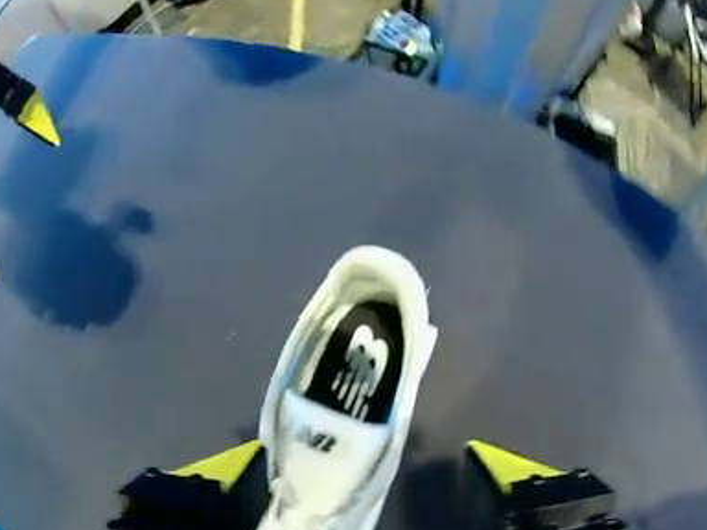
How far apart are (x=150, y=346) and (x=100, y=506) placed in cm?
15.9

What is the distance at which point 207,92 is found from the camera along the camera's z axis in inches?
14.98

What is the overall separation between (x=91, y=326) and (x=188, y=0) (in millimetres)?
2155

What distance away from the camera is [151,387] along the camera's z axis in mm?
277

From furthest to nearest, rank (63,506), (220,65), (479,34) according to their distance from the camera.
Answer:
1. (479,34)
2. (220,65)
3. (63,506)

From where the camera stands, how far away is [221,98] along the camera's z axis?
376 millimetres

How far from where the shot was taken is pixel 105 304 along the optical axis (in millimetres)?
302

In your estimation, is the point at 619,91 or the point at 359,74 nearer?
the point at 359,74

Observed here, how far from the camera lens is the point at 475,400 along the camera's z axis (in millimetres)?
273

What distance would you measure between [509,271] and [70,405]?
0.41 metres

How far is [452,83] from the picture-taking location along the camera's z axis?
0.73 m

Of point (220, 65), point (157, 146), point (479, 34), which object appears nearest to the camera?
point (157, 146)

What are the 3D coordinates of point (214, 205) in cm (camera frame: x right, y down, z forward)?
(-12.4, -5.5, 33.1)

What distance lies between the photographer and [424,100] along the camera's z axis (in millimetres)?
369

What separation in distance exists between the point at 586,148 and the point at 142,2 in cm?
176.4

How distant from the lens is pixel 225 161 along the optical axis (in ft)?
1.14

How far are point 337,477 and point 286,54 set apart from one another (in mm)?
420

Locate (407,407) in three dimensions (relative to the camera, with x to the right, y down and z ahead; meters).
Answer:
(0.028, 0.073, 0.189)

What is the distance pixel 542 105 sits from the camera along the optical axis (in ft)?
2.26

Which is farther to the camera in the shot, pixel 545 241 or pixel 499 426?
pixel 545 241

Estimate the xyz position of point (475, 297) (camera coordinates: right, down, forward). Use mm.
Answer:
(98, 25, 300)

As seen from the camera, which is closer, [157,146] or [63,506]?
[63,506]

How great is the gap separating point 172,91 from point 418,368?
0.40 m
